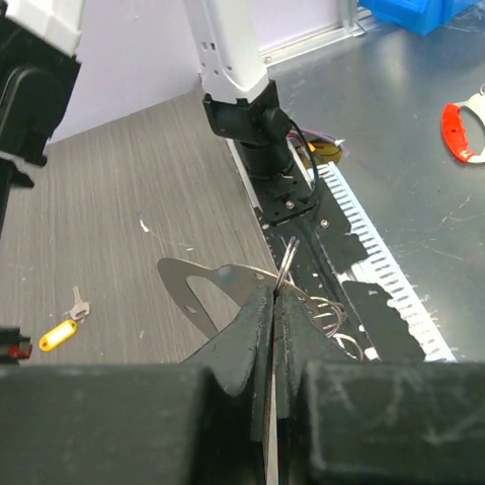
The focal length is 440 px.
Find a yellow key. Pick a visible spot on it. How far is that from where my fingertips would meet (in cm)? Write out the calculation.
Where the fingertips would meet: at (271, 297), depth: about 14.9 cm
Yellow key: at (63, 332), depth: about 53.0 cm
Forward = object depth - fingertip depth = 53.0 - 14.9 = 38.1 cm
Right of the fingertips: about -26.0 cm
Down from the fingertips: about 8.9 cm
Straight-line distance = sqrt(forward^2 + right^2 + down^2) = sqrt(38.1^2 + (-26.0)^2 + 8.9^2) = 47.0 cm
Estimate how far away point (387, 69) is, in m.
0.716
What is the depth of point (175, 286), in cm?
54.0
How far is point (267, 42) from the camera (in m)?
0.805
